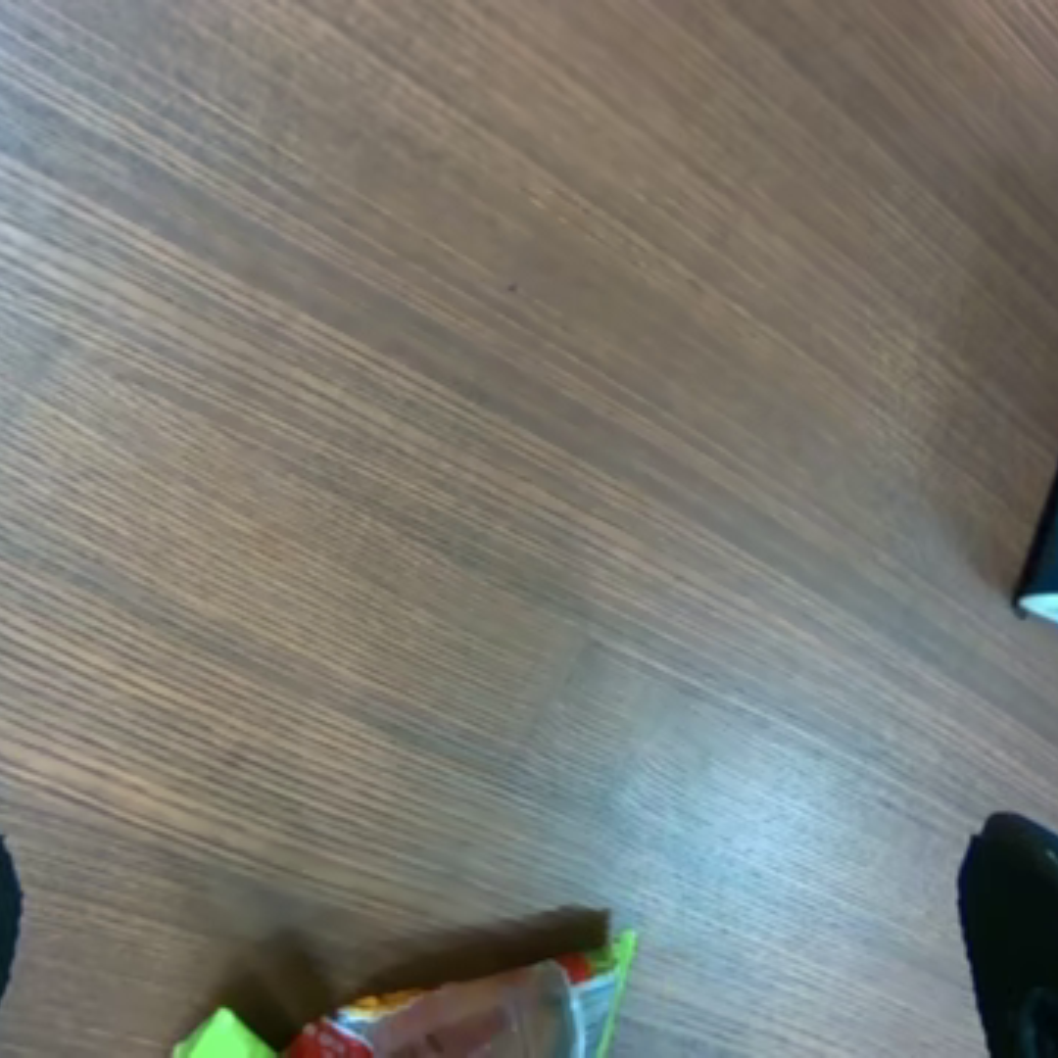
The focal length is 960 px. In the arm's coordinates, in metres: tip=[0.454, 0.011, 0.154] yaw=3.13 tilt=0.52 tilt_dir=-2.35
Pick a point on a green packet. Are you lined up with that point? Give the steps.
Green packet: pixel (539, 1009)
Spot straight below the gripper: (253, 605)
Offset right in the image ≈ 0.075 m
Offset up in the image ≈ -0.118 m
Image right, in the arm's axes = (cos(yaw), sin(yaw)) = (cos(3.13), sin(3.13)) = (-1.000, 0.012)
Image up, in the arm's axes = (-sin(yaw), cos(yaw)) = (-0.012, -1.000)
Move = offset right · image right + offset up · image up = 0.075 · (-1.000, 0.012) + (-0.118) · (-0.012, -1.000) = (-0.074, 0.119) m
Goal = tip + move = (0.454, 0.011) + (-0.074, 0.119) = (0.380, 0.130) m
Length of the move = √((-0.074)² + 0.119²) = 0.140 m
Lined up (within 0.02 m)? 0.140 ≥ 0.02, so no
